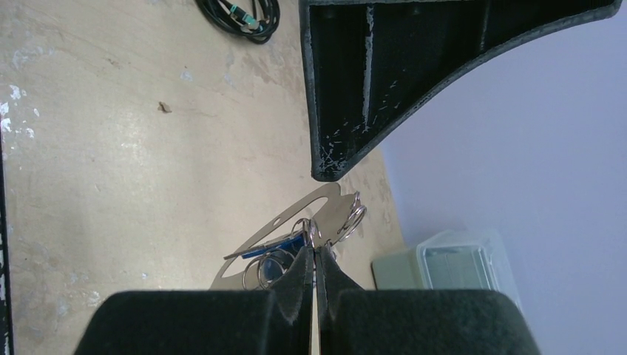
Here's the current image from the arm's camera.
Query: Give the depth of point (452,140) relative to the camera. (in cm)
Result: Roughly 74.6 centimeters.
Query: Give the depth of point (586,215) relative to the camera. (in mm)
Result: Estimated at 600 millimeters.
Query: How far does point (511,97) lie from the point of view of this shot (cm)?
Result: Close to 67.4 centimeters.
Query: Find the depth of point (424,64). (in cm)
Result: The camera is 12.1 centimeters from point (424,64).
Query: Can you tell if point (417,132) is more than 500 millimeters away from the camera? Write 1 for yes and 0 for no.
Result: 1
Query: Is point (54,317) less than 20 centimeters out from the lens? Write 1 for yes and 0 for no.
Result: 0
